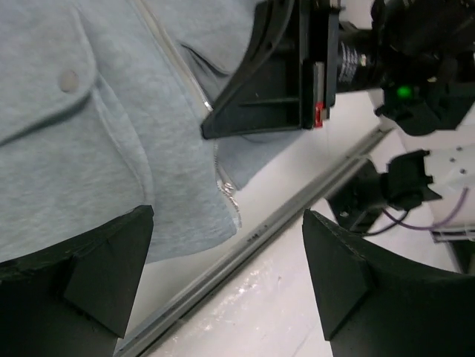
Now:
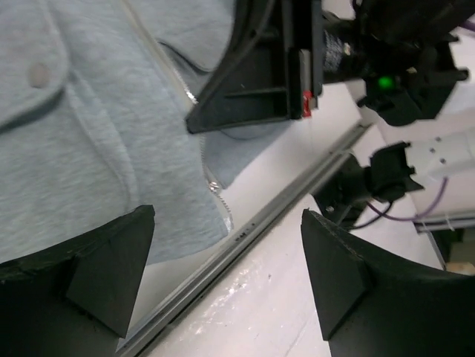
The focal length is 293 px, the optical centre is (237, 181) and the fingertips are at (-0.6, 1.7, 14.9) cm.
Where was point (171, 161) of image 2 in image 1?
[186, 164]
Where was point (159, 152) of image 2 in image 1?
[175, 155]
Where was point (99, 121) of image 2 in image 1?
[121, 124]
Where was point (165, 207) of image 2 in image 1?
[179, 206]
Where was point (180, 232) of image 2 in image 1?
[193, 230]
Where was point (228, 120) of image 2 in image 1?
[242, 127]
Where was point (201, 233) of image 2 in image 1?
[212, 231]
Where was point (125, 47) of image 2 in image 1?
[148, 56]
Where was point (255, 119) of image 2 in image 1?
[268, 127]
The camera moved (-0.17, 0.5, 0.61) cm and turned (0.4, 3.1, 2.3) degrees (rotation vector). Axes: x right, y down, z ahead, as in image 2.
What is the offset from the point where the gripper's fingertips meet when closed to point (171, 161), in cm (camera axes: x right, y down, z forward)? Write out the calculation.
Match in image 1: (186, 164)
Lens distortion: small
Without the rotation = (186, 164) rotated by (-0.4, -3.1, -2.3) degrees = (169, 168)
Disparity in y = 168 - 161 = 7 px, too small to triangulate
Estimated depth: about 20.9 cm
Right of the camera = (x - centre x) * depth / focal length = (171 - 237) * 20.9 / 293 = -4.7 cm
Down from the camera = (y - centre y) * depth / focal length = (161 - 181) * 20.9 / 293 = -1.4 cm
From the fingertips = (right, down, depth) - fingertips = (-4.7, -1.4, 20.9) - (-0.6, 1.7, 14.9) = (-4.1, -3.1, 6.0) cm
Would the fingertips close on that exact spot? no
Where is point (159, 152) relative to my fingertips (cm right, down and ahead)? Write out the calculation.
Match in image 1: (175, 155)
Lens distortion: small
Without the rotation = (175, 155) rotated by (-0.4, -3.1, -2.3) degrees = (157, 160)
Disparity in y = 160 - 152 = 8 px, too small to triangulate
Estimated depth: about 20.7 cm
Right of the camera = (x - centre x) * depth / focal length = (159 - 237) * 20.7 / 293 = -5.5 cm
Down from the camera = (y - centre y) * depth / focal length = (152 - 181) * 20.7 / 293 = -2.0 cm
From the fingertips = (right, down, depth) - fingertips = (-5.5, -2.0, 20.7) - (-0.6, 1.7, 14.9) = (-4.9, -3.7, 5.8) cm
Would the fingertips close on that exact spot? no
